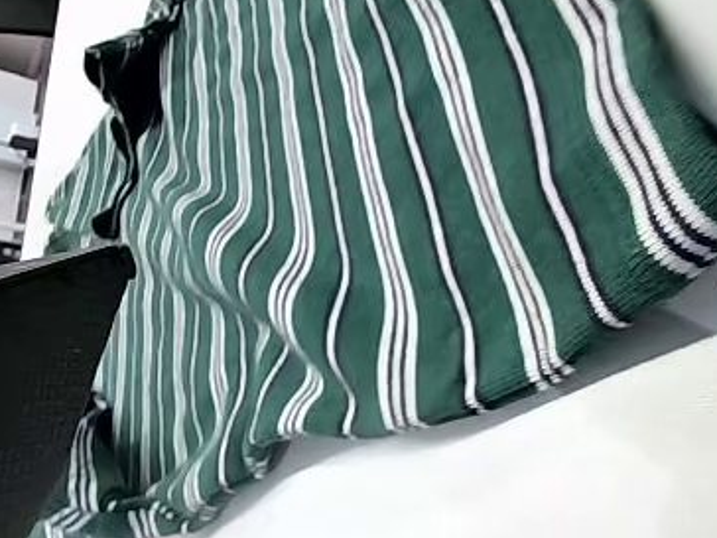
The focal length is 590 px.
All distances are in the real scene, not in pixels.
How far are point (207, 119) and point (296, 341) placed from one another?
157 millimetres

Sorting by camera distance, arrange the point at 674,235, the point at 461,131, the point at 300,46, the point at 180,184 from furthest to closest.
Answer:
the point at 180,184
the point at 300,46
the point at 461,131
the point at 674,235

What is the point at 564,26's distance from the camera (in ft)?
0.401

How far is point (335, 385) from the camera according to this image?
0.559 ft

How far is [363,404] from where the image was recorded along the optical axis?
0.159 m

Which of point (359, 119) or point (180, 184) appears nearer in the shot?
point (359, 119)

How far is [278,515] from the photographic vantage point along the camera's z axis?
0.206m

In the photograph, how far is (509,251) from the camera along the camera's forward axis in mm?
129

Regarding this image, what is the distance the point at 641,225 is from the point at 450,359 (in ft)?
0.181

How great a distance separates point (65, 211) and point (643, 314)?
1.687 ft

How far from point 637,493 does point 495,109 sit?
85 millimetres

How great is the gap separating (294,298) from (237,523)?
93 mm

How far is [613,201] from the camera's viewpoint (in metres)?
0.107

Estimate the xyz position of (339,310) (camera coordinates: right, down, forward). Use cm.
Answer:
(-0.5, 1.2, 17.5)

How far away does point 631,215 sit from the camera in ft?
0.340

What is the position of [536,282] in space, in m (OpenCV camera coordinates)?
(0.037, 0.003, 0.122)

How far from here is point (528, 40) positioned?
5.09 inches

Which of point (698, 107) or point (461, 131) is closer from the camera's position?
point (698, 107)

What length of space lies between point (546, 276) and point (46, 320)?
88mm

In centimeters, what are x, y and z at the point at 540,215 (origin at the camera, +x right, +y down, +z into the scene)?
(3.8, -1.1, 12.2)

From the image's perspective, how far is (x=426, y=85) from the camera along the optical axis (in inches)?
6.19

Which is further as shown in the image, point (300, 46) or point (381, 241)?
point (300, 46)

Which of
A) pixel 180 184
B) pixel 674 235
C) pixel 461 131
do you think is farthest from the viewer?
pixel 180 184
